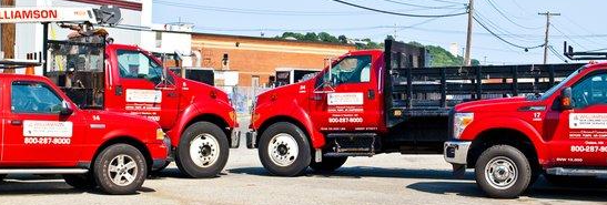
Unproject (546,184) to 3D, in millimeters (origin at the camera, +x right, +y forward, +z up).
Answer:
(3909, 15221, -1321)

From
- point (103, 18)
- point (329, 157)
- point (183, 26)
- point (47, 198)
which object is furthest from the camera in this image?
point (183, 26)

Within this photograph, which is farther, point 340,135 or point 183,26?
point 183,26

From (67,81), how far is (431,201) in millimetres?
6351

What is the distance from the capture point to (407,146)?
1624 centimetres

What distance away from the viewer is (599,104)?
12.3m

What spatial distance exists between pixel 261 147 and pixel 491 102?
5014 mm

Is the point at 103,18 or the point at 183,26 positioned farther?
the point at 183,26

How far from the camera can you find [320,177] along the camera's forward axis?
16472 millimetres

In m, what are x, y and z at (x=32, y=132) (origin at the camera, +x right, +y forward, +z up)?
(-3.39, 11.83, -0.38)

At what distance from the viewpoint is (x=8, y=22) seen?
557 inches

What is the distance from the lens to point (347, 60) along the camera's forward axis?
1653 cm

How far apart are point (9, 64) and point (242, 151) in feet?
40.1

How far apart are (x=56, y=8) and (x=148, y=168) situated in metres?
2.89

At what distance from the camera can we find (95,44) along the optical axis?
1531 centimetres

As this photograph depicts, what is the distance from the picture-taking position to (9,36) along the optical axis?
59.2ft

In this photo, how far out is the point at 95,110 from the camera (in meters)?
13.4

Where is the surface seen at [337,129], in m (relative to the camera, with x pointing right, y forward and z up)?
(0.60, 16.44, -0.46)

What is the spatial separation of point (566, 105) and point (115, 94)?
23.0ft

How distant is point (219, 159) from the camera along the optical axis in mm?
15816

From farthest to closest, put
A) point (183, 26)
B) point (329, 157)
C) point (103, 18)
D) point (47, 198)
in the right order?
point (183, 26)
point (329, 157)
point (103, 18)
point (47, 198)

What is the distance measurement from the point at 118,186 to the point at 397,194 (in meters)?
3.91

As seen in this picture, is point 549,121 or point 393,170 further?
point 393,170
